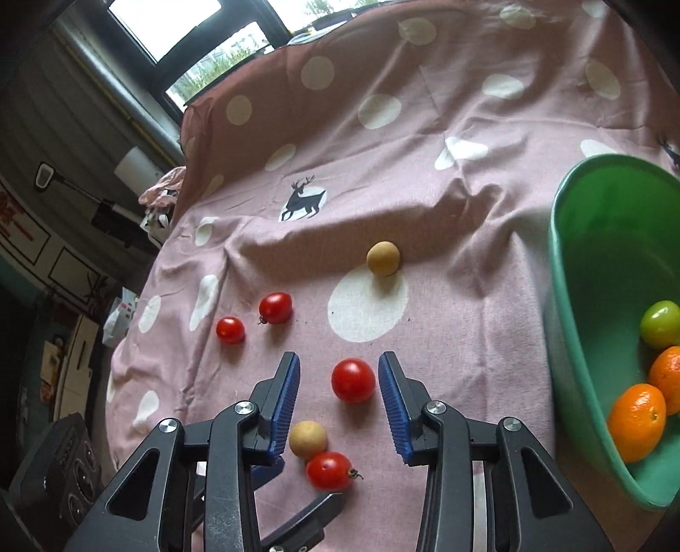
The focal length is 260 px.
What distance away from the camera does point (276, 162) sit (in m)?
0.42

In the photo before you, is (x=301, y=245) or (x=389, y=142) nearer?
(x=301, y=245)

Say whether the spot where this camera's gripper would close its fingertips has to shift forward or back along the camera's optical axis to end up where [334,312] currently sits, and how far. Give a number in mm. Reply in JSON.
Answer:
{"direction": "forward", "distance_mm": 84}

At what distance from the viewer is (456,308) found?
16.6 cm

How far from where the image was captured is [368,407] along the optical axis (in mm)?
161

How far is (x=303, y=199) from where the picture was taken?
0.32m

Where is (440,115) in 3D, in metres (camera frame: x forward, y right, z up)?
(0.269, 0.134, 0.233)

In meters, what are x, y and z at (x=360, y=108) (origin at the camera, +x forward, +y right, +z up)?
(0.326, 0.032, 0.278)

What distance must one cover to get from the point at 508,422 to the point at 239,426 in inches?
3.36

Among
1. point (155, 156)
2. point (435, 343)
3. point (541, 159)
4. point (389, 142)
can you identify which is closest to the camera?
point (435, 343)

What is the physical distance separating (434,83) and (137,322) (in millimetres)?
623

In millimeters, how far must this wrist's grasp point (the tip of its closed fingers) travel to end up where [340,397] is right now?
42

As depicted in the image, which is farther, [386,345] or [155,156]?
[155,156]

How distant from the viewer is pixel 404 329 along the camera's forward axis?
0.587ft

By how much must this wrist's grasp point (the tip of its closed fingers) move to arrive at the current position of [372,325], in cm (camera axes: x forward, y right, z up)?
(6.3, 2.4, 1.1)

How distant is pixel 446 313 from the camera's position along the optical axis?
169 mm

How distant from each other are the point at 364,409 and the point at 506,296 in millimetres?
116

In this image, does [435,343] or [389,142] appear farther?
[389,142]

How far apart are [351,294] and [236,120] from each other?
481mm

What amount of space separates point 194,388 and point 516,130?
45.0cm

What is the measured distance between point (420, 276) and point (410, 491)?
152 mm

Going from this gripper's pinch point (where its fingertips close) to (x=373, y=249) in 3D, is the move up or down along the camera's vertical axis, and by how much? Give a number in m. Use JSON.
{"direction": "up", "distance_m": 0.069}

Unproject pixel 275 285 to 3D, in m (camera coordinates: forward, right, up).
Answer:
(0.254, -0.063, 0.006)

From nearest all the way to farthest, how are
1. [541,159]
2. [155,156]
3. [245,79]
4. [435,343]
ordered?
[435,343] < [541,159] < [245,79] < [155,156]

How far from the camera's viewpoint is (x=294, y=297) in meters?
0.24

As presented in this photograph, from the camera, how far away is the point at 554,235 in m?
0.08

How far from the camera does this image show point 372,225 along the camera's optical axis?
8.20 inches
